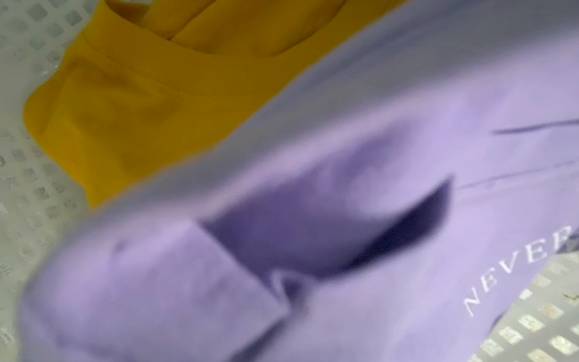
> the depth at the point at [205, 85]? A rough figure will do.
18 centimeters
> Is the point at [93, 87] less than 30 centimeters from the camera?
yep
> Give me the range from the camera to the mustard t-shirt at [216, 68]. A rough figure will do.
18 centimeters
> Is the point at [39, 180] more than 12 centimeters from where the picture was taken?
yep
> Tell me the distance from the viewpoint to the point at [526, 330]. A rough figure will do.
18 centimeters
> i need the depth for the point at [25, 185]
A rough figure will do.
15 centimeters
